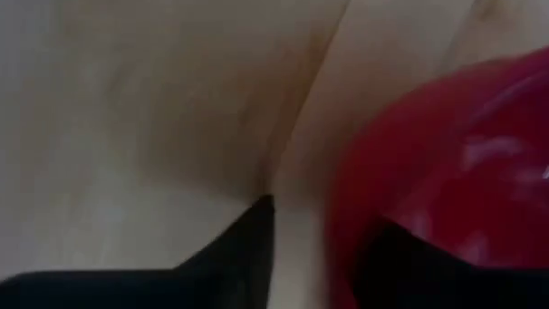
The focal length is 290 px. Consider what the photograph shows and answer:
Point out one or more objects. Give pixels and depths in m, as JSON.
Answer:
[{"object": "small magenta-pink bowl", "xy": [462, 162], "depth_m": 0.109}]

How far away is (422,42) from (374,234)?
7.7 centimetres

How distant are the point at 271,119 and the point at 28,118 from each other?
0.069 m

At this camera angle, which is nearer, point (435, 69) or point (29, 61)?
point (29, 61)

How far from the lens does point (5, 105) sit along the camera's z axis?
0.078m

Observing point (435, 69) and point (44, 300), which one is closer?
point (44, 300)

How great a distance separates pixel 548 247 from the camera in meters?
0.120

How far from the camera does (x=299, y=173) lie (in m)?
0.115

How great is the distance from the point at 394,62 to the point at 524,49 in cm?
6.8

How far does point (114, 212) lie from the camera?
0.329ft

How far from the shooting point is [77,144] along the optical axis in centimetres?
8.7

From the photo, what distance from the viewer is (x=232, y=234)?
7.1 centimetres

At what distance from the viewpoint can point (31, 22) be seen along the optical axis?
0.237 ft

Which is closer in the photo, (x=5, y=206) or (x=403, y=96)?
(x=5, y=206)

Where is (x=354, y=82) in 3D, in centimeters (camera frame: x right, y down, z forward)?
(2.9, -2.6, 10.6)

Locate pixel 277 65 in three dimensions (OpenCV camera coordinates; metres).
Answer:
(0.001, -0.029, 0.097)

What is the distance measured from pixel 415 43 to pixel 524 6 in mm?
57

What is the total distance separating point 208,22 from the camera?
0.084m
